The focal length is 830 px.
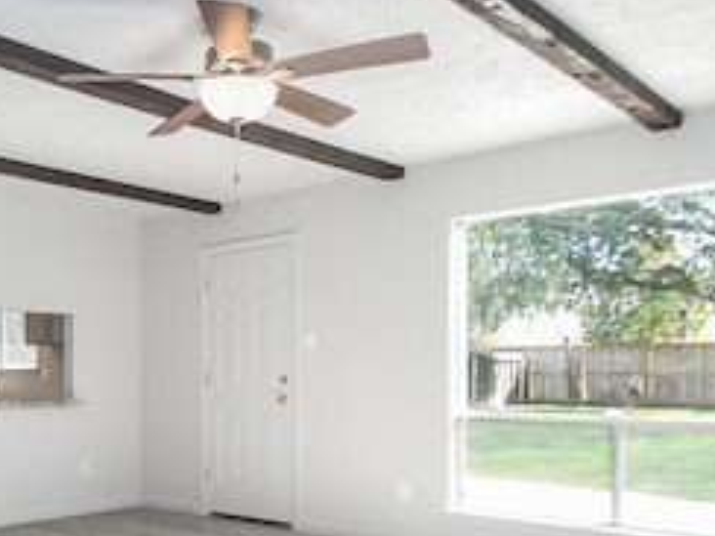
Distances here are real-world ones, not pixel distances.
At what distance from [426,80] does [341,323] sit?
2247 millimetres

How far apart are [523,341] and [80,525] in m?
3.31

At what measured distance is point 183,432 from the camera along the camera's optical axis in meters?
6.58

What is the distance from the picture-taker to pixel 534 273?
17.7ft

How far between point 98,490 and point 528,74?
451 cm

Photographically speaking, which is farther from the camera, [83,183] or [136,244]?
[136,244]

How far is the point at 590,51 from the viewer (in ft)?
12.1

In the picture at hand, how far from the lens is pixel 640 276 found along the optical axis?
508 cm

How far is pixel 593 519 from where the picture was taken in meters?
4.95

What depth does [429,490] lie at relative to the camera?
534cm

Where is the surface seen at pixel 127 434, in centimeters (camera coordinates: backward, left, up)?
(-672, 195, -141)

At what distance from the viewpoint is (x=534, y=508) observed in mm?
5117

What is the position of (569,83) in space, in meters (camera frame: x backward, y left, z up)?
(-4.20, -0.89, 0.80)

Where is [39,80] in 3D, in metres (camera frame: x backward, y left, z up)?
(-3.39, 1.33, 0.78)

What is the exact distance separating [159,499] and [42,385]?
4.56ft

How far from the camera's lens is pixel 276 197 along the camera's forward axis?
6276 millimetres

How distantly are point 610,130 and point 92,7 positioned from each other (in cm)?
309

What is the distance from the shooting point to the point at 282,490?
599 cm

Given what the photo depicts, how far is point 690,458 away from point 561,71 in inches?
85.9
